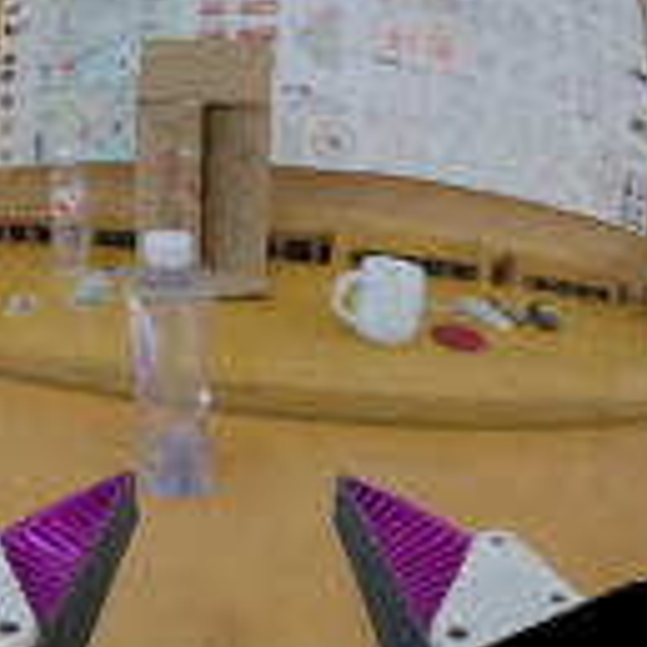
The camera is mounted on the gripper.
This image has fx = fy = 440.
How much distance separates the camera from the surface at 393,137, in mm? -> ~824 mm.
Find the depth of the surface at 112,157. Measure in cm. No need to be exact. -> ~81 cm.
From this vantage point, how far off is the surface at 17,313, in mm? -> ~521 mm.
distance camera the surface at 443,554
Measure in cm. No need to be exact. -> ~10 cm.
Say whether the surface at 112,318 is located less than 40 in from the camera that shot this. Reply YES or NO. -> YES.
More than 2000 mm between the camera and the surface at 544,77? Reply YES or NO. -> NO.
